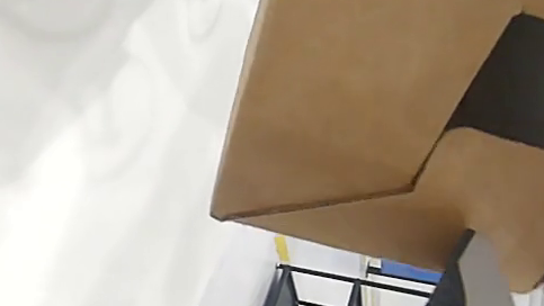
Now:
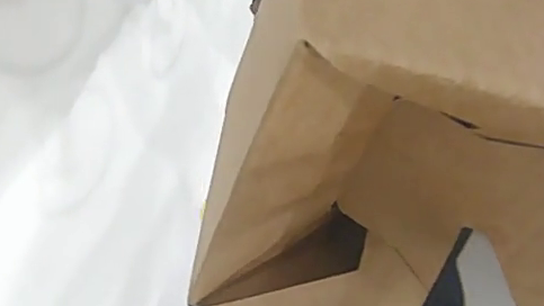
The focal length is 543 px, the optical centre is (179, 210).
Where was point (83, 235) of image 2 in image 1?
[127, 211]
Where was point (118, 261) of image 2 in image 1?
[166, 237]
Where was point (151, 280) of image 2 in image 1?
[202, 256]
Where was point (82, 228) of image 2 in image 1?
[126, 204]
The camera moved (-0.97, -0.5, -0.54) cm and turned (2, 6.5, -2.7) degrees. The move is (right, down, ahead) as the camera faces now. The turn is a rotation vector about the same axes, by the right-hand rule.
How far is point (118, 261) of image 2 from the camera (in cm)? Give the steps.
In image 1: (166, 237)
Lens distortion: small
Corrected for the turn = (166, 237) rotated by (-2, -6.5, 2.7) degrees = (102, 254)
Shift in x = 102 - 118 = -16 px
Pixels from centre = 102 - 179 = -77 px
Depth = (focal length * move right - pixels from centre * move ahead) / shift = (543 * (-0.97) - (-77) * (-0.54)) / (-16) = (-526.71 - 41.58) / (-16) = -568.29 / (-16) = 35.5 cm
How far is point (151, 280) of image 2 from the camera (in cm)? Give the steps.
In image 1: (202, 256)
Lens distortion: small
Corrected for the turn = (202, 256) rotated by (-2, -6.5, 2.7) degrees = (138, 275)
Shift in x = 138 - 151 = -13 px
Pixels from centre = 138 - 179 = -41 px
Depth = (focal length * move right - pixels from centre * move ahead) / shift = (543 * (-0.97) - (-41) * (-0.54)) / (-13) = (-526.71 - 22.14) / (-13) = -548.85 / (-13) = 42.2 cm
